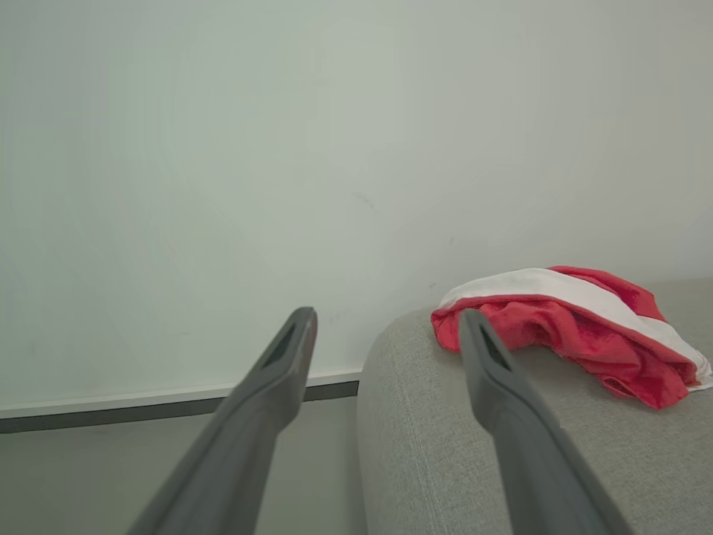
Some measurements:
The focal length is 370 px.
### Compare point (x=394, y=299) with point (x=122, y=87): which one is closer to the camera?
Point (x=122, y=87) is closest.

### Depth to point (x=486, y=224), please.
About 26.4 inches from the camera.

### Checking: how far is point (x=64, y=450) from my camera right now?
It's about 27.3 inches away.

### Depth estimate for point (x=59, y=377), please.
Roughly 28.1 inches from the viewpoint.

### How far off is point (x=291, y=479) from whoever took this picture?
Depth: 24.2 inches.

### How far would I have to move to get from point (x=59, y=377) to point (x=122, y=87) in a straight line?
Estimated: 21.7 inches.

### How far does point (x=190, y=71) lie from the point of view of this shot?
Around 21.8 inches.

